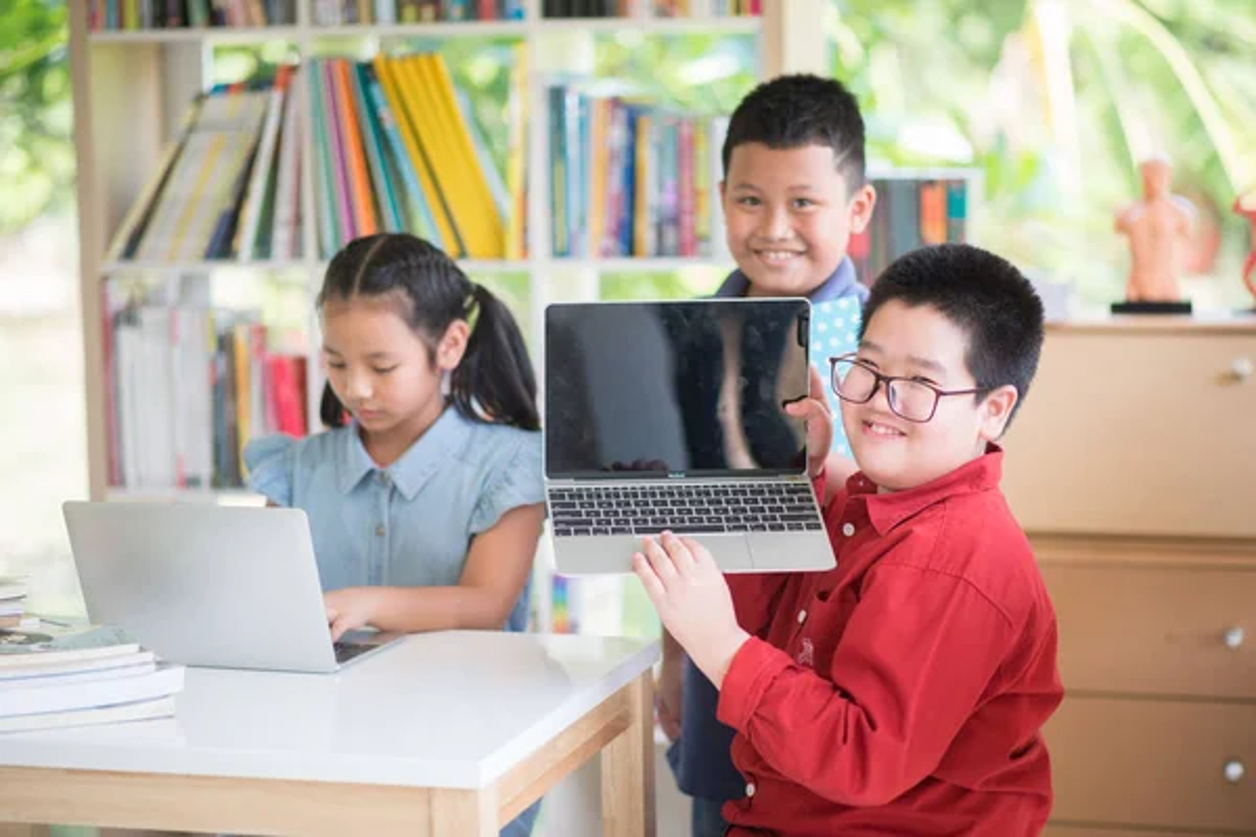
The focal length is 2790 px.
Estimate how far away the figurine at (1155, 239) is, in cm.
391.6
